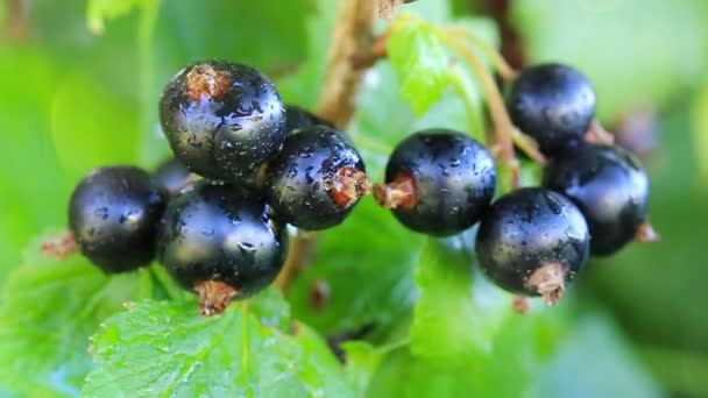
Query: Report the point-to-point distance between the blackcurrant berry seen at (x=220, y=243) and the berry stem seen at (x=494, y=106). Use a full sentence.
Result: From the blackcurrant berry seen at (x=220, y=243) to the berry stem seen at (x=494, y=106) it is 35 mm.
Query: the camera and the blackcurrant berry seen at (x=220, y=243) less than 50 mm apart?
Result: No
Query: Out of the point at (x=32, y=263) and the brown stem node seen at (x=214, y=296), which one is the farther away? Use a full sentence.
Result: Of the point at (x=32, y=263) and the brown stem node seen at (x=214, y=296), the more remote from the camera is the point at (x=32, y=263).
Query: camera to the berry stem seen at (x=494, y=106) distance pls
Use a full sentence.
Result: The range from the camera to the berry stem seen at (x=494, y=106) is 146 mm.
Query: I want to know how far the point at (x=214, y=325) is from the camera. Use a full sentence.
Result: From the viewpoint of this photo, the point at (x=214, y=325) is 138 mm away.
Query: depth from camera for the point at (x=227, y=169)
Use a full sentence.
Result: The distance from the camera to the point at (x=227, y=169) is 126 mm.
